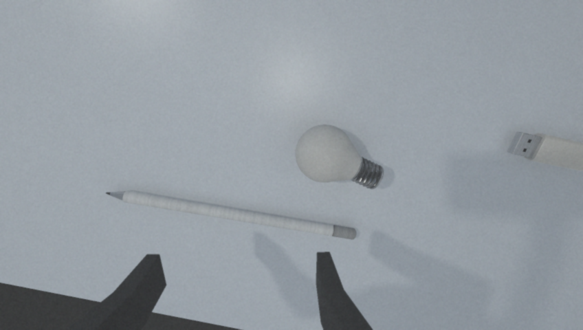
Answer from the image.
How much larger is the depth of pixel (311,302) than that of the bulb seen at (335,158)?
roughly 6.7 cm
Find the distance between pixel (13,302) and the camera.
roughly 18.7 cm
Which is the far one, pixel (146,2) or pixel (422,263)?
pixel (422,263)
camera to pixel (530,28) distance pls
roughly 13.4 cm
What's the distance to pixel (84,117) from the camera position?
roughly 14.4 cm
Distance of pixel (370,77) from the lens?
roughly 14.0 cm
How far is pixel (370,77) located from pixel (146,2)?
roughly 11.3 cm
